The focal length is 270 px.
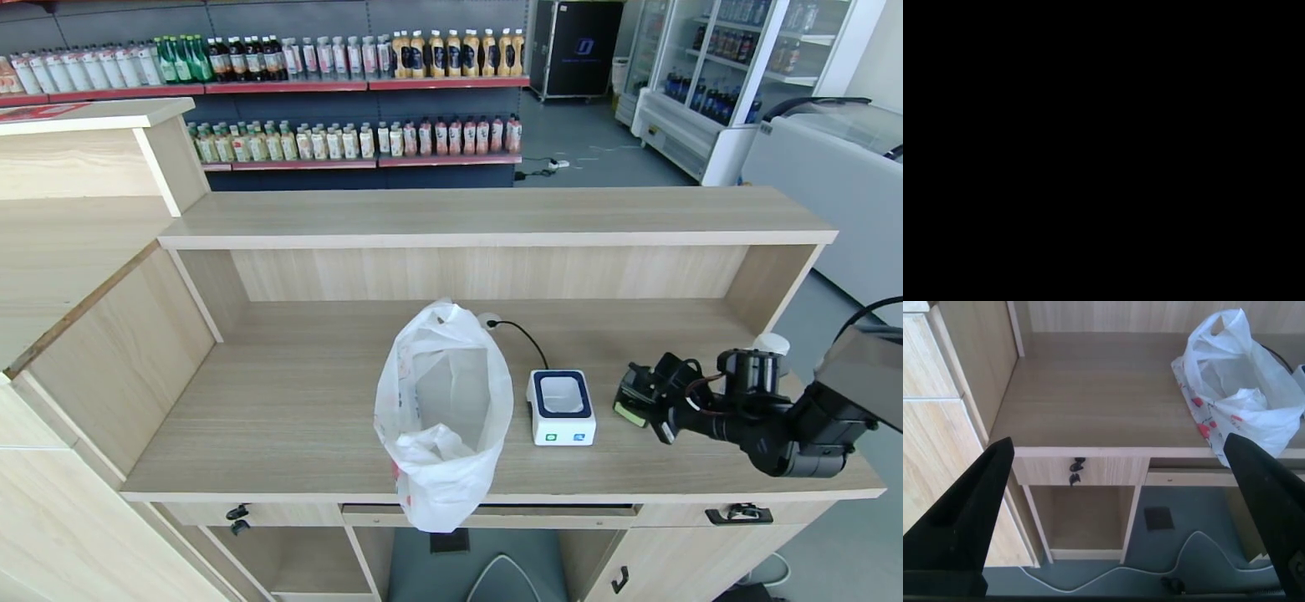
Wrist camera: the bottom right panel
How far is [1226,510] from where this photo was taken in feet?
3.629

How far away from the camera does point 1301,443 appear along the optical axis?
1.697ft

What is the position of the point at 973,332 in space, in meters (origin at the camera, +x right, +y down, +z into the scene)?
(-0.204, -0.187, 0.420)

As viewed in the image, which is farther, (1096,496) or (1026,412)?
(1096,496)

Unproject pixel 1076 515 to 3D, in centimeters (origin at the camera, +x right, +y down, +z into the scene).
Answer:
(-9.6, 23.0, 96.0)

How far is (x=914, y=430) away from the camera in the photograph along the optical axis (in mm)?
436

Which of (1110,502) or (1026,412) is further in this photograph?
(1110,502)

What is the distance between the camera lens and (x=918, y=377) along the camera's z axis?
370 mm

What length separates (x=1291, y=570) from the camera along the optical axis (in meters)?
0.084

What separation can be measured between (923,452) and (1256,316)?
0.849m

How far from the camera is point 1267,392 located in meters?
0.557

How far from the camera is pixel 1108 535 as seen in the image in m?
0.925

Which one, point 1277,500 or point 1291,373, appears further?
point 1291,373

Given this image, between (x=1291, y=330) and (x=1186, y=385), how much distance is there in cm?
43.3

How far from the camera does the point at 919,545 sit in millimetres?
69

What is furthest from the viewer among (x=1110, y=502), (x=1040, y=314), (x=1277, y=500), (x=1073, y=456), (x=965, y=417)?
(x=1110, y=502)

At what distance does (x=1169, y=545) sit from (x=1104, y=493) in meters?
0.307

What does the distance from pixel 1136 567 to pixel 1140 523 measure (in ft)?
0.549

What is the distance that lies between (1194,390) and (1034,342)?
1.422 feet

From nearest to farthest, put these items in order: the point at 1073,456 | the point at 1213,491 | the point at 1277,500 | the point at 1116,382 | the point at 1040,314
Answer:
1. the point at 1277,500
2. the point at 1073,456
3. the point at 1116,382
4. the point at 1040,314
5. the point at 1213,491

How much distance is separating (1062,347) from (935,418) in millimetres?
381

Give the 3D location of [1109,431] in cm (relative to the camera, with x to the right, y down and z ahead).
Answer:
(1.0, -3.7, 51.3)

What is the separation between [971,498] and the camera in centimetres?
8.6
